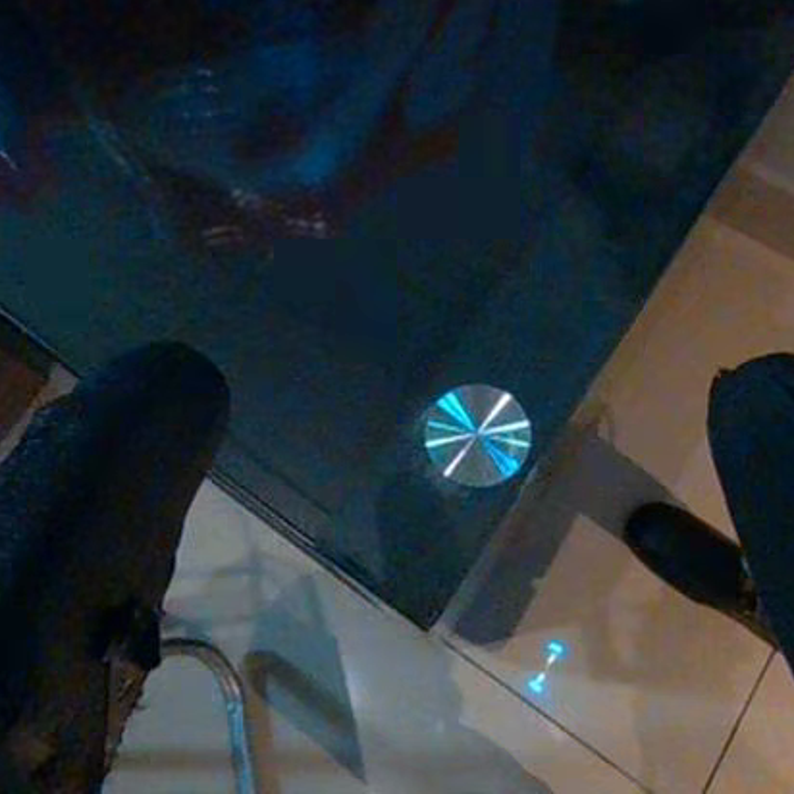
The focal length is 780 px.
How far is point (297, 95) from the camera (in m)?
0.25
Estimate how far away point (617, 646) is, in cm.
70.5
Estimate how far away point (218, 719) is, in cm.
71.3
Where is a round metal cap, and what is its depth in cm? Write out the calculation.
Pixel: (476, 432)
Endpoints: (424, 435), (530, 435)
Apparent span = 530 - 424 = 106 px
Real span ≈ 2.8 cm
Depth = focal length * real span / apparent span = 780 * 2.8 / 106 = 20.6 cm
